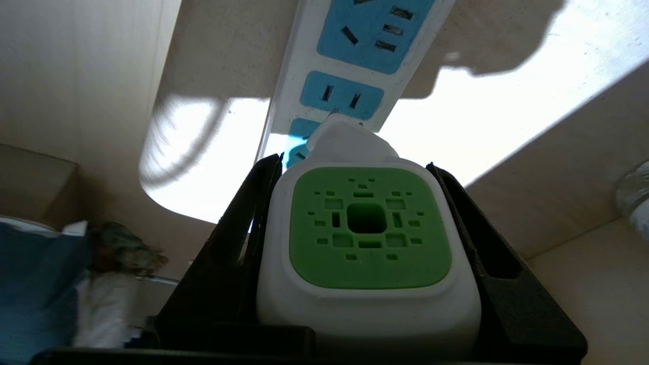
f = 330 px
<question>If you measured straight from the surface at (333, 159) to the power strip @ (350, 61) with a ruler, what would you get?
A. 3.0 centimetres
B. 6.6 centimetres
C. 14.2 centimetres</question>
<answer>B</answer>
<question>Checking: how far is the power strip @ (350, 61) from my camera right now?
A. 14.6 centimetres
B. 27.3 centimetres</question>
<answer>A</answer>
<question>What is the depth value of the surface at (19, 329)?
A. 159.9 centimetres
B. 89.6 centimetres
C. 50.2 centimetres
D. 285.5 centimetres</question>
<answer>B</answer>
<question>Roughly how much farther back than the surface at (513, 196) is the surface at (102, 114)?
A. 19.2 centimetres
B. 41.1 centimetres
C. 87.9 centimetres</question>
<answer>C</answer>
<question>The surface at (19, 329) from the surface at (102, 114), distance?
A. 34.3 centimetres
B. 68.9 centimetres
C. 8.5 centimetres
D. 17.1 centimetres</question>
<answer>B</answer>
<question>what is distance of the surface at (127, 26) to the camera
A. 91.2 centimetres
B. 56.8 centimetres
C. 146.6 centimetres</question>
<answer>A</answer>
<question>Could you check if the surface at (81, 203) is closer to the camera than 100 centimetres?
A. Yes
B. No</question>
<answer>B</answer>
